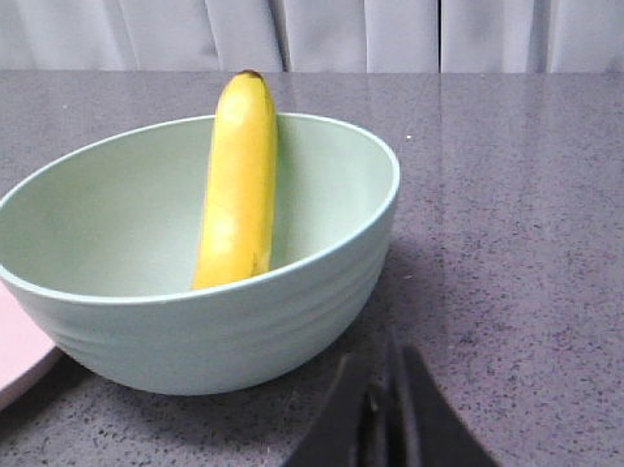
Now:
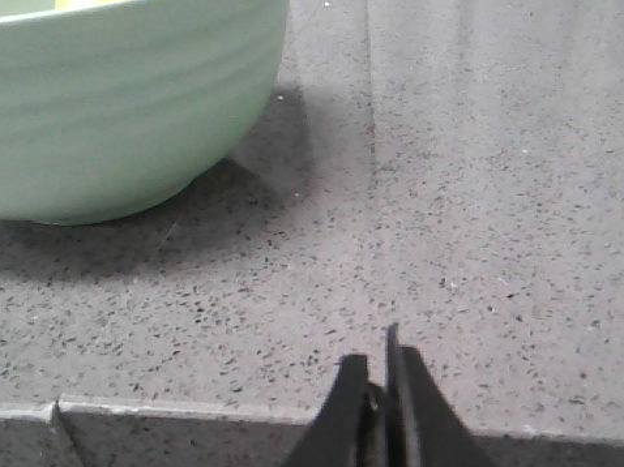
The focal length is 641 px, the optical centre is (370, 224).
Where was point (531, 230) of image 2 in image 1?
[593, 421]
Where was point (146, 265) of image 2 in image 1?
[275, 435]
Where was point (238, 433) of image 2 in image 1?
out of view
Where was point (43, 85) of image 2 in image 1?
[223, 326]
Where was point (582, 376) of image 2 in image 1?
out of view
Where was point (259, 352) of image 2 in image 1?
out of view
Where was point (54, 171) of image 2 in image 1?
[217, 374]
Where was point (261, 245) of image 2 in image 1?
hidden
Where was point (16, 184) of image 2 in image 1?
[189, 381]
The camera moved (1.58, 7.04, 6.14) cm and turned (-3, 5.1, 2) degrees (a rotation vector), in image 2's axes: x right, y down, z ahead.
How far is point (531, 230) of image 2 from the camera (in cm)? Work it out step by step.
Match in image 1: (593, 421)
Lens distortion: small
With the camera's turn undone = (593, 421) rotated by (3, -5.1, -2) degrees = (534, 374)
Disparity in y = 374 − 230 = 144 px
Pixels from centre = 374 − 224 = 150 px
Depth = (focal length × move down − pixels from centre × move ahead) ÷ disparity = (641 × 7.04 − 150 × 6.14) ÷ 144 = (4512.64 − 921) ÷ 144 = 3591.64 ÷ 144 = 24.9 cm
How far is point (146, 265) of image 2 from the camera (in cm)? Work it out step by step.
Match in image 1: (275, 435)
Lens distortion: small
With the camera's turn undone = (275, 435) rotated by (3, -5.1, -2) degrees = (225, 406)
Disparity in y = 406 − 265 = 141 px
Pixels from centre = 406 − 224 = 182 px
Depth = (focal length × move down − pixels from centre × move ahead) ÷ disparity = (641 × 7.04 − 182 × 6.14) ÷ 141 = (4512.64 − 1117.48) ÷ 141 = 3395.16 ÷ 141 = 24.1 cm
